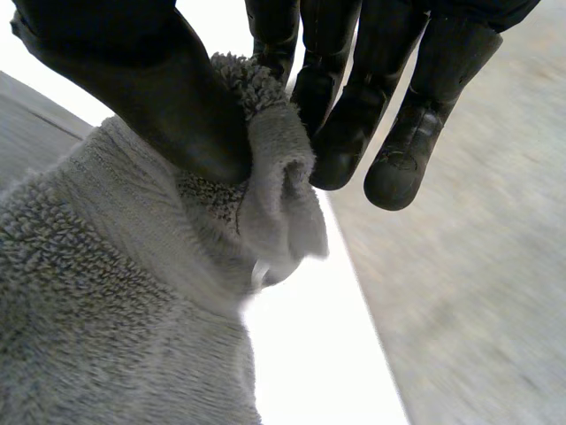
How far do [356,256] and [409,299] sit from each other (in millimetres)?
114

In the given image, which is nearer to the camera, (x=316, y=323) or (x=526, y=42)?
(x=316, y=323)

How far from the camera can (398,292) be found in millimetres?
559

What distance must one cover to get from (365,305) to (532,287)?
234mm

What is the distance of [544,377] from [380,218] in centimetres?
30.8

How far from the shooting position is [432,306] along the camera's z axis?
52.4 cm

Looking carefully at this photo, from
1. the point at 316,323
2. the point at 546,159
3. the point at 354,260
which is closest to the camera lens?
the point at 316,323

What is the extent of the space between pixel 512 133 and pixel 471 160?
0.07 meters

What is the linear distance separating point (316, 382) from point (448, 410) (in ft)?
0.84

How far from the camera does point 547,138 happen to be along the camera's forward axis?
1.671 feet

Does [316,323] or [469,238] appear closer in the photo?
[316,323]

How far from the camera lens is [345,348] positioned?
431mm

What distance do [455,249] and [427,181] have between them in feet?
0.41

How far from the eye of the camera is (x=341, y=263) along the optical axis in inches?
22.45

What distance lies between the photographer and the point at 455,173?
1.866ft

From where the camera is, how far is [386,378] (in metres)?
0.50

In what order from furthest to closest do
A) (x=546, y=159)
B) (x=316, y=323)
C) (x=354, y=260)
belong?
1. (x=354, y=260)
2. (x=546, y=159)
3. (x=316, y=323)

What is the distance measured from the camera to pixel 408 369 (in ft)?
1.69

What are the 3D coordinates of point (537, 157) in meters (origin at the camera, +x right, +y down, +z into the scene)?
(0.380, -0.077, 0.509)

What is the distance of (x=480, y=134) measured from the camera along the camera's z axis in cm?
56.5

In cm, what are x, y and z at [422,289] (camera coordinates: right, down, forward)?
(22.2, 12.4, 54.1)

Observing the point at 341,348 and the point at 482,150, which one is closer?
the point at 341,348

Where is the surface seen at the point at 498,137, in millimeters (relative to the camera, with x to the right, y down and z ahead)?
(347, -114, 549)
